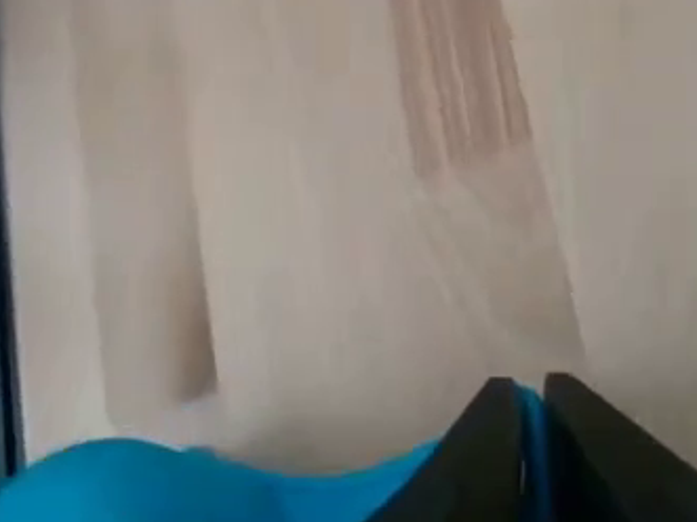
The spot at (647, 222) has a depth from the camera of 110 millimeters.
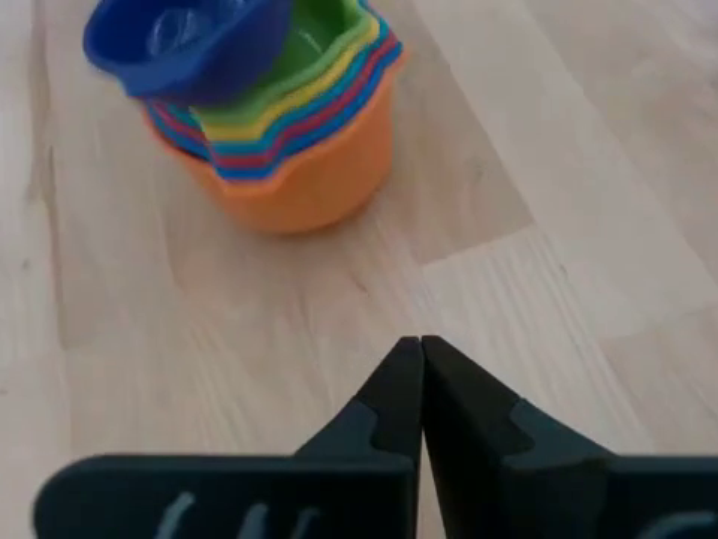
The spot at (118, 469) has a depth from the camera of 35 millimeters.
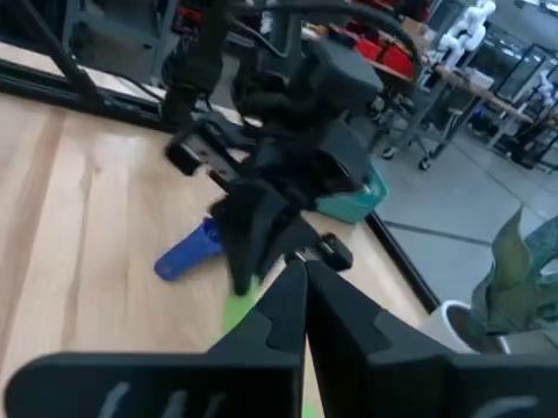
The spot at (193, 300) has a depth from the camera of 403 millimeters.
